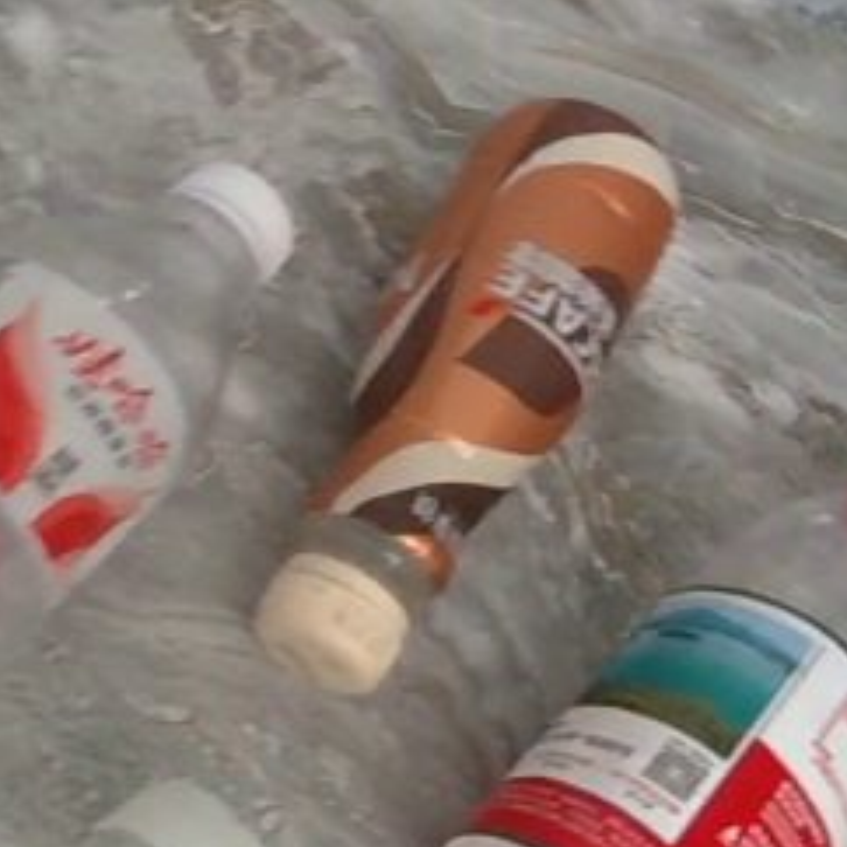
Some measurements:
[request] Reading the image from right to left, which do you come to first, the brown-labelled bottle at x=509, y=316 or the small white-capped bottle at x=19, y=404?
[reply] the brown-labelled bottle
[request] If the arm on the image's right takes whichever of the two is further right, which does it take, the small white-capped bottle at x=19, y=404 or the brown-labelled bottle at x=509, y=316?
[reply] the brown-labelled bottle
